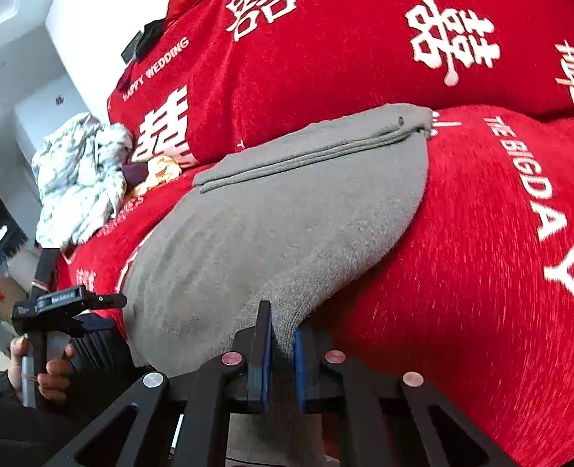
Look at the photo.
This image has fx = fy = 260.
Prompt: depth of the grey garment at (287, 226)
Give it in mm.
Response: Close to 230 millimetres.

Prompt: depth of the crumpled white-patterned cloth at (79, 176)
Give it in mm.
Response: Close to 775 millimetres.

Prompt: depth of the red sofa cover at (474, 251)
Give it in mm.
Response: Close to 130 millimetres.

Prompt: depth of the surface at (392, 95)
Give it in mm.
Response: Close to 427 millimetres.

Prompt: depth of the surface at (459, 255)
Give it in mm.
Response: Close to 134 millimetres.

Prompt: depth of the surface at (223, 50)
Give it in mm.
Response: Close to 558 millimetres.

